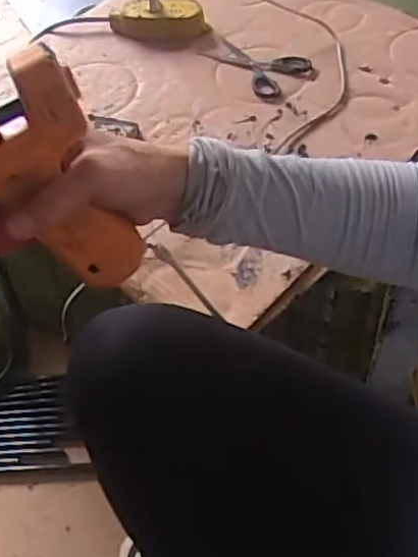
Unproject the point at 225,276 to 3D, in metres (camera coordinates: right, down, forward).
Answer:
(0.016, -0.003, 0.644)

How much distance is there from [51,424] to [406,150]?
586mm

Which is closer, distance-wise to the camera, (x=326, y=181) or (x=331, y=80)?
(x=326, y=181)

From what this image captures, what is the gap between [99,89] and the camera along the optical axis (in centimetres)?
82.3

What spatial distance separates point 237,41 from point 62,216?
61.6 cm

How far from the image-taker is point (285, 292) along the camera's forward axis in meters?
0.628

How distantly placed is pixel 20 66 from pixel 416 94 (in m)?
0.593

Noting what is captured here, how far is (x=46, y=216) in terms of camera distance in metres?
0.343

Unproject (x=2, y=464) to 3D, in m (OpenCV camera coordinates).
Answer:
(-0.275, 0.246, 0.888)

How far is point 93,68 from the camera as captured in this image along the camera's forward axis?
2.793 feet

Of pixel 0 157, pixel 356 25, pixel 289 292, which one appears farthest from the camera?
pixel 356 25

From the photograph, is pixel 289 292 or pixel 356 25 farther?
pixel 356 25

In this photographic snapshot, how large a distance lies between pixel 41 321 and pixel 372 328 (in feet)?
1.571

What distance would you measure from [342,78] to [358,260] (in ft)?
1.418

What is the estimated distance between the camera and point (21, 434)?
2.984 ft

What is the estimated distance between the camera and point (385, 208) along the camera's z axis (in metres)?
0.436

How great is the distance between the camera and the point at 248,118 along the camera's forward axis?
2.558 ft

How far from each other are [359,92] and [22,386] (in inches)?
23.85

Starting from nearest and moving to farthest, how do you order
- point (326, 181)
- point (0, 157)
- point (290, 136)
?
1. point (0, 157)
2. point (326, 181)
3. point (290, 136)

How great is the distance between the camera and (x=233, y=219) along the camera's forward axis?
41.4 centimetres

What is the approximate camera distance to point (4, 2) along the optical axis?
160.9cm

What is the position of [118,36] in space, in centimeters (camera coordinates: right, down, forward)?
(-12.6, -34.2, 88.1)

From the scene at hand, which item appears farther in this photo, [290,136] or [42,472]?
[42,472]
